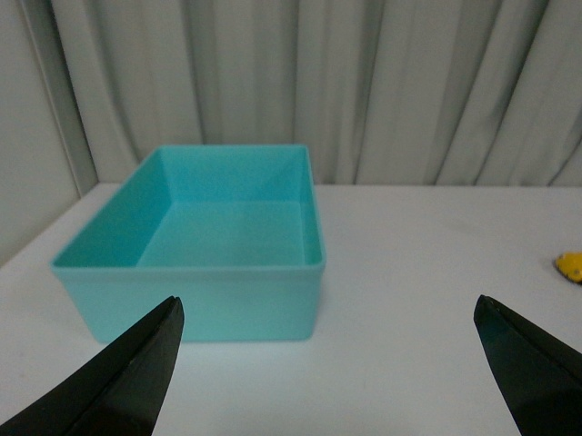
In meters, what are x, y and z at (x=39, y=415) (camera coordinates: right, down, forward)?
(-0.042, 0.032, 0.061)

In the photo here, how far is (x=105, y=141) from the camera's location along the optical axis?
2.013 ft

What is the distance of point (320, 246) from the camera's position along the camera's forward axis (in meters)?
0.33

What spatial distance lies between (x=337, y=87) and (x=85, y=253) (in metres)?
0.43

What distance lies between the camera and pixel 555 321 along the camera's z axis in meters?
0.43

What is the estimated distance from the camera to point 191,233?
0.56 metres

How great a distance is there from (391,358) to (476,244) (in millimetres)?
283

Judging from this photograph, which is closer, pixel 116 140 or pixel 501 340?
pixel 501 340

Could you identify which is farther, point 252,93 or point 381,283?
point 252,93

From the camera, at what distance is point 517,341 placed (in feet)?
0.27

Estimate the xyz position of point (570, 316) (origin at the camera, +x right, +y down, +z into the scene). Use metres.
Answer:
(0.342, 0.114, 0.439)

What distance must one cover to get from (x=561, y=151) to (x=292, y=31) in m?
0.50

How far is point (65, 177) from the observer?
0.59m

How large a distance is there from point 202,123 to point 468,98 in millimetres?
441

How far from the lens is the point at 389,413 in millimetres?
331

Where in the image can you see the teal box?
(192, 294)

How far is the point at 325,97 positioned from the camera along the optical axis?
584 mm

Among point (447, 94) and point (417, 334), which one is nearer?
point (417, 334)
